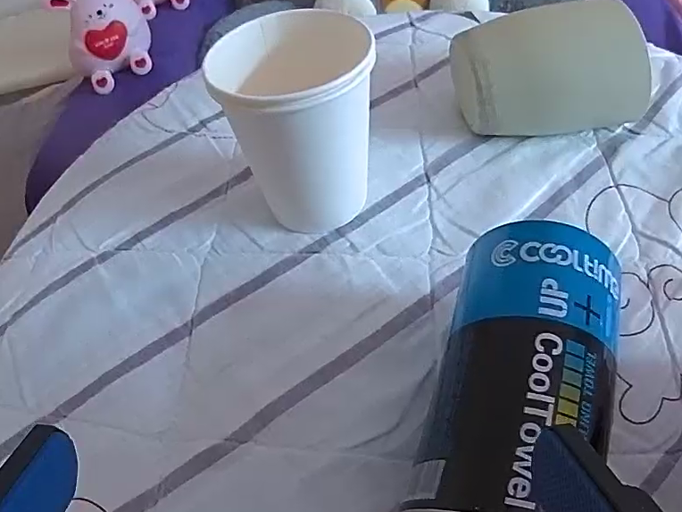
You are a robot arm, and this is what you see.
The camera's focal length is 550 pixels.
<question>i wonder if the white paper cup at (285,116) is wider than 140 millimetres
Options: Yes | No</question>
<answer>No</answer>
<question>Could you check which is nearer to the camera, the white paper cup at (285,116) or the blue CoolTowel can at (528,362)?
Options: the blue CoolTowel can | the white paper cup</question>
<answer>the blue CoolTowel can</answer>
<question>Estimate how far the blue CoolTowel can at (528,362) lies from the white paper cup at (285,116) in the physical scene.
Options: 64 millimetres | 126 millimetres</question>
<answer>126 millimetres</answer>
